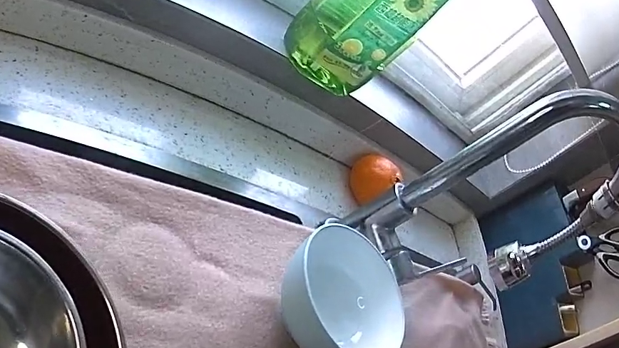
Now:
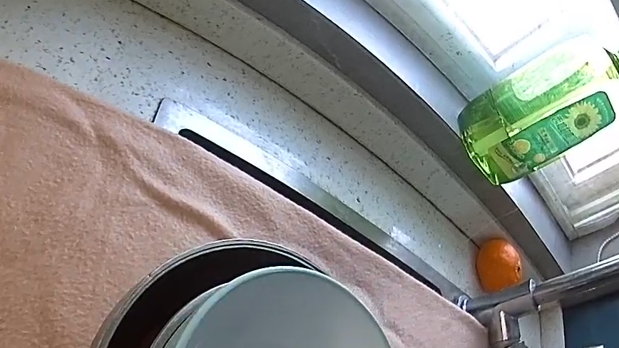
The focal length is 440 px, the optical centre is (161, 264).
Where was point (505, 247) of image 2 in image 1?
[379, 161]
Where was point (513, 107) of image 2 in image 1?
[334, 7]
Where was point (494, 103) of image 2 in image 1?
[315, 10]
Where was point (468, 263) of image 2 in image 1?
[339, 186]
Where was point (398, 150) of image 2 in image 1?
[220, 85]
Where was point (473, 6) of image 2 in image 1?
out of view
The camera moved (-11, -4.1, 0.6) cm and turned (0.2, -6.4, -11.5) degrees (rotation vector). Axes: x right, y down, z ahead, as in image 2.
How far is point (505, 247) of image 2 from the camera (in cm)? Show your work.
Same point in image 1: (379, 161)
Lens distortion: too large to triangulate
Depth by eye ~ 43.5 cm
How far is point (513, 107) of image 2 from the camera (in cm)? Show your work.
Same point in image 1: (334, 7)
Lens distortion: too large to triangulate
Depth by eye ~ 31.6 cm
